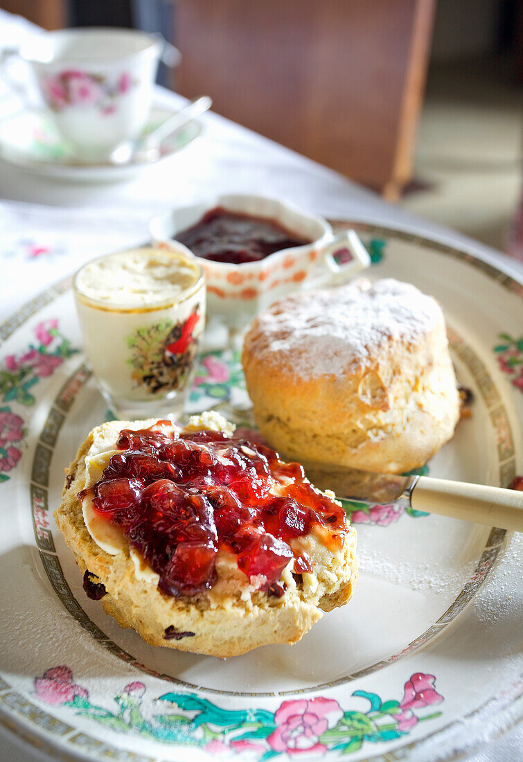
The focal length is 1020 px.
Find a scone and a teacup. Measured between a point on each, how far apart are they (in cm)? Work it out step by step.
Scone: pixel (203, 536), depth ≈ 23.8 cm
Teacup: pixel (273, 269), depth ≈ 35.1 cm
Gap in the image plane ≈ 7.7 cm
Depth gap = 35.1 - 23.8 = 11.3 cm
Straight-line distance = √(gap in the image plane² + depth gap²) = √(7.7² + 11.3²) = 13.7 cm
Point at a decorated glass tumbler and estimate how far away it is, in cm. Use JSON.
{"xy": [142, 327], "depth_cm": 30.5}
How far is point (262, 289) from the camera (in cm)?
35.2
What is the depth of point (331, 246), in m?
0.36
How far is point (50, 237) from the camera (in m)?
0.41
